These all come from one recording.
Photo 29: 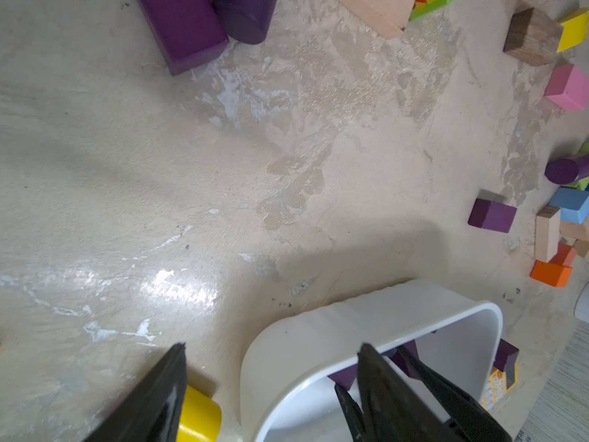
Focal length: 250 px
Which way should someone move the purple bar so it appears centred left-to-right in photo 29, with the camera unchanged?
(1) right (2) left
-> (2)
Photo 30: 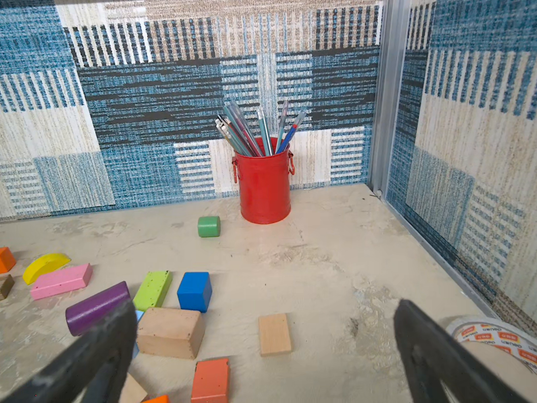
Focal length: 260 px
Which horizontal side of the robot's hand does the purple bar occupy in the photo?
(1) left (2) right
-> (1)
